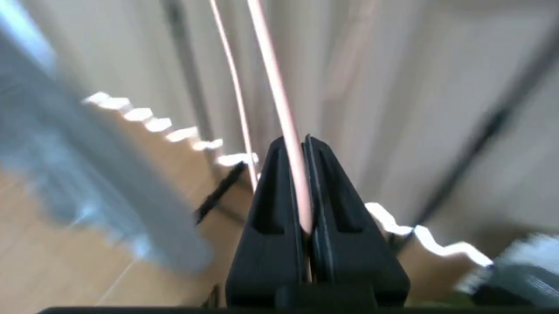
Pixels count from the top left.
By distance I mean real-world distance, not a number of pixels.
Input: Distance of the spot at (305, 17) relative to the spot at (254, 60)?
Output: 21.8 cm
Input: Find the real distance, not the image one, between the spot at (440, 30) and the spot at (504, 40).
Output: 11.1 cm
Input: Would you say the spot at (440, 30) or the spot at (241, 173) is farther from the camera?
Output: the spot at (241, 173)
Input: How far into the scene is the spot at (171, 104), counting from the camera?
Output: 120.1 cm
Input: What depth does the camera see the spot at (254, 60) at?
Output: 83.2 cm
Input: How far does the camera sit from the spot at (504, 40)?
Output: 52.9 cm
